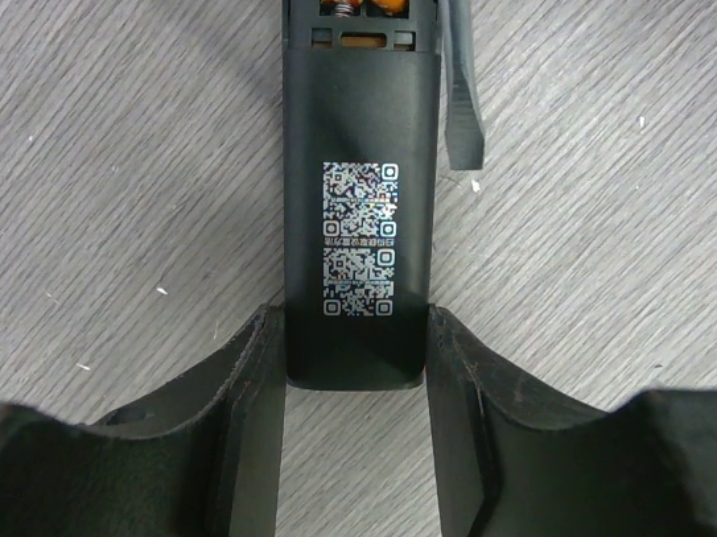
Q1. Has the spot at pixel x=4, y=253 got more than 0.3 m of space between it and the camera? Answer in JSON.
A1. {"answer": false}

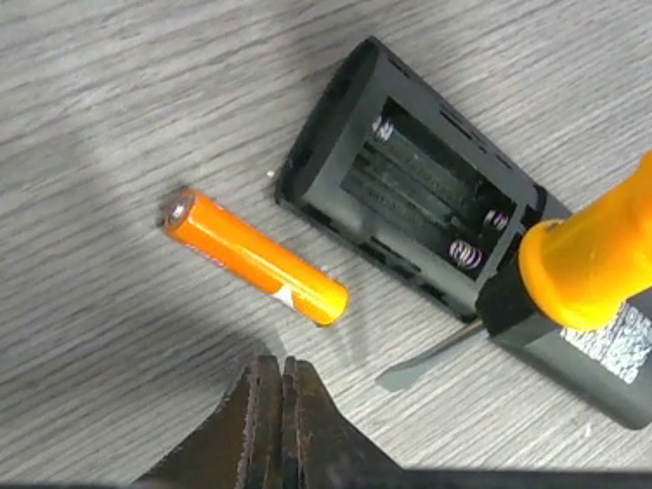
Q2. Has the spot at pixel x=120, y=89 got more than 0.07 m of space between it and the camera? Answer in JSON.
A2. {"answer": true}

